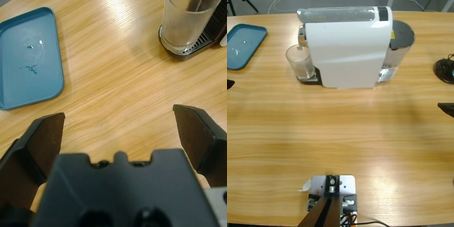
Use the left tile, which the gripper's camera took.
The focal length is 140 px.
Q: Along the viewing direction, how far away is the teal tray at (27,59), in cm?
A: Roughly 34.1 cm.
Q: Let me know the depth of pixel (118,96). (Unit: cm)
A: Roughly 28.5 cm from the viewpoint.
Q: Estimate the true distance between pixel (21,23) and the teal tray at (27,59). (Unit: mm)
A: Roughly 108 mm.
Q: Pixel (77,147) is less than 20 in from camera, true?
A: yep
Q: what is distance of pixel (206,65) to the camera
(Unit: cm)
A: Looks like 26.9 cm.
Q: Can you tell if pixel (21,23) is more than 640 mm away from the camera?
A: nope
